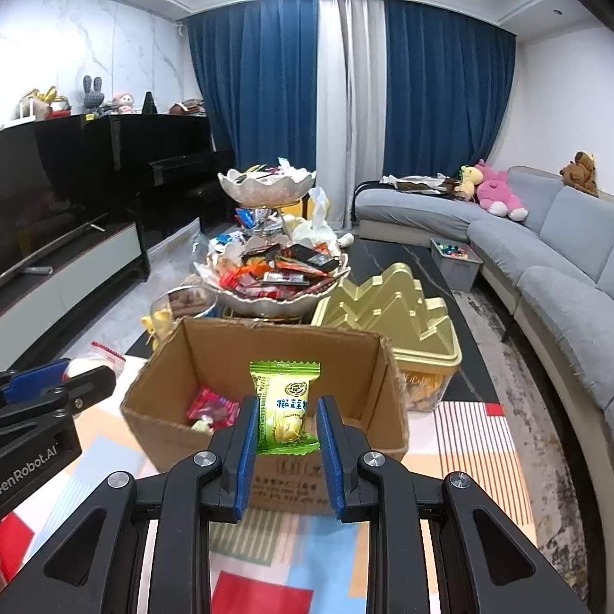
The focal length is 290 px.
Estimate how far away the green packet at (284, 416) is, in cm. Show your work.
Actual span ≈ 4.1 cm
Endpoints: (284, 454), (285, 361)
Span in the image = √((285 − 284)² + (454 − 361)²) = 93 px
Depth = focal length × actual span / span in the image = 290 × 4.1 / 93 = 12.8 cm
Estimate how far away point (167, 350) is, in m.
0.295
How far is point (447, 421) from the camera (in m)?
0.367
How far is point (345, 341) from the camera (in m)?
0.307
